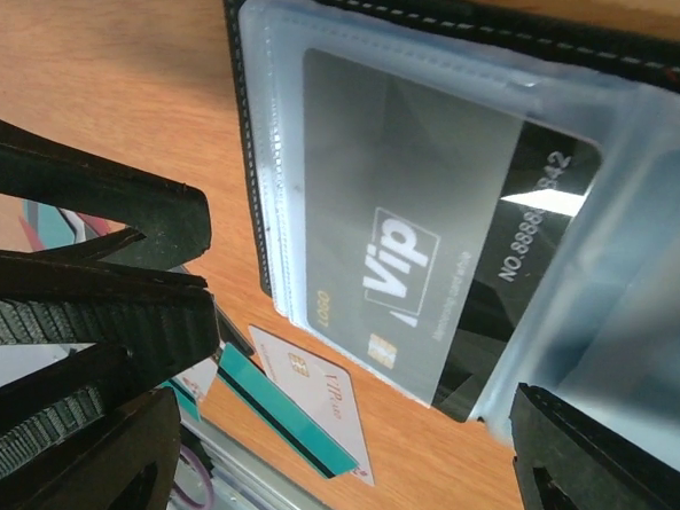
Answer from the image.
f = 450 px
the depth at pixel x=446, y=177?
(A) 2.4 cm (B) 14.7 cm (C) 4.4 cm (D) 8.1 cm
D
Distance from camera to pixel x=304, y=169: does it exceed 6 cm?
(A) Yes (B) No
A
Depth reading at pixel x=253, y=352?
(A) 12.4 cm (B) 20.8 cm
B
